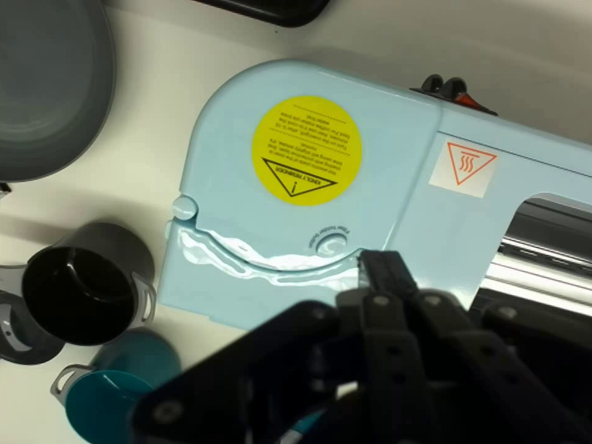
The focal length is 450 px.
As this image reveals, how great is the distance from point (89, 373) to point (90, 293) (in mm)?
91

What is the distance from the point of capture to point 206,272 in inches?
11.57

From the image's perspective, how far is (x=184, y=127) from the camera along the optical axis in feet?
1.542

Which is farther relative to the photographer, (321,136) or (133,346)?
(133,346)

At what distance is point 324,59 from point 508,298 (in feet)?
0.898

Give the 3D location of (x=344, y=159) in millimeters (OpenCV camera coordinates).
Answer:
(28, -36, 264)

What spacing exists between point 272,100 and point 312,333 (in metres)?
0.174

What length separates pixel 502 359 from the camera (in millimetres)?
95

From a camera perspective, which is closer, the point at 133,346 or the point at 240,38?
the point at 240,38

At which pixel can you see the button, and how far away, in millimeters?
(331, 245), 279 millimeters

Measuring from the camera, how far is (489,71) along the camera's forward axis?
1.454 ft

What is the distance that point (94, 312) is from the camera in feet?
1.700

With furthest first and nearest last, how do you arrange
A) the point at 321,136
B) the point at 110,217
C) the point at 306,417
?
the point at 110,217, the point at 321,136, the point at 306,417

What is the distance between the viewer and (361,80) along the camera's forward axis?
0.830ft

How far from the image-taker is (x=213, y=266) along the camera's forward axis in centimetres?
29.2

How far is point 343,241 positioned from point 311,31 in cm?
24.8

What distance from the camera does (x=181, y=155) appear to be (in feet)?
1.576

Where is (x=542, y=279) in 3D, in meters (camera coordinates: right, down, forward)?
(0.170, 0.039, 0.313)
